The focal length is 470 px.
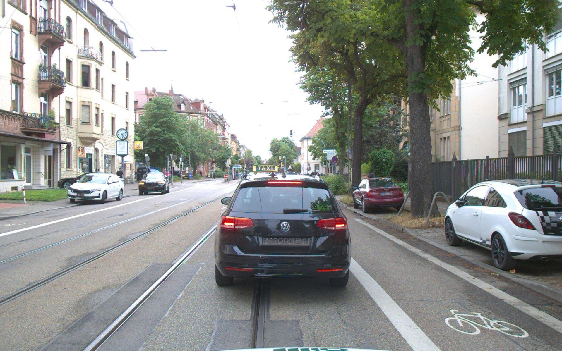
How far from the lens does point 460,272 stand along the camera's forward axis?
780 cm

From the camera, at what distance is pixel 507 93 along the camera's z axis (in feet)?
96.6

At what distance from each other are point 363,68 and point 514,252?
1714cm

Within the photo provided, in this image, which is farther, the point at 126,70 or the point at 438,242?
the point at 126,70

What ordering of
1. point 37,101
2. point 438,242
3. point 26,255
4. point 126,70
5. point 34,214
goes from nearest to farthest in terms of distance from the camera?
point 26,255 → point 438,242 → point 34,214 → point 37,101 → point 126,70

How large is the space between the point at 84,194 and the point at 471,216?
19912 mm

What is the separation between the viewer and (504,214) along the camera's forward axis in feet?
26.8

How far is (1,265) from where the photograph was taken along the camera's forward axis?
7866 mm

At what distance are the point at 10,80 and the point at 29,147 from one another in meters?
5.53

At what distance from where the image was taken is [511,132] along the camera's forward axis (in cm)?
2928

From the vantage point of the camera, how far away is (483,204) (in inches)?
358

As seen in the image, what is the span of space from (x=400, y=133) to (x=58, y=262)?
128 feet

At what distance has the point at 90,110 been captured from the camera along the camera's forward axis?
42.8 meters

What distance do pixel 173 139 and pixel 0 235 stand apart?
66.8 m

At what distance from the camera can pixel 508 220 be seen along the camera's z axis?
803 centimetres

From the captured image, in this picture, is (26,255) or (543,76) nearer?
(26,255)

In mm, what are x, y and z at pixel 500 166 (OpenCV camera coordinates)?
(8382, -234, 18470)

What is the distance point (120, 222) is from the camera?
578 inches

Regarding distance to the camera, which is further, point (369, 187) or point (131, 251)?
point (369, 187)

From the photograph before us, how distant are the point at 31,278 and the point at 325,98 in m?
29.6

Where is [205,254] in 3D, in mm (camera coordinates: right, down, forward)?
(-1504, 1452, 8831)

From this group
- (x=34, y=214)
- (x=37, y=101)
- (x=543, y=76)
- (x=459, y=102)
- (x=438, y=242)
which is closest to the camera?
(x=438, y=242)

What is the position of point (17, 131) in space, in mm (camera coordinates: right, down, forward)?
(-18213, -2688, 32100)
